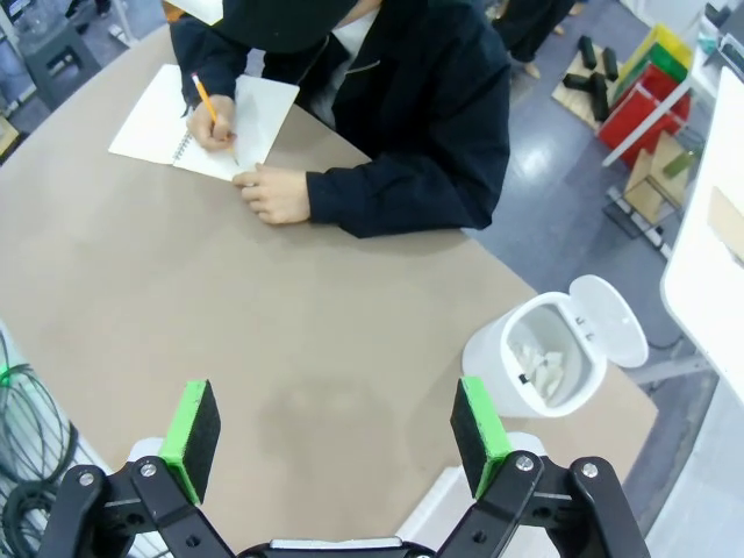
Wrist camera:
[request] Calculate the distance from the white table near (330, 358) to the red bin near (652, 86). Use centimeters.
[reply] About 215 centimeters.
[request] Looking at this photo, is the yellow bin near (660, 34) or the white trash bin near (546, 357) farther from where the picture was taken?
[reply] The yellow bin is farther.
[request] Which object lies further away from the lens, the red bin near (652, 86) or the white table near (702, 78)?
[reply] It would be the red bin.
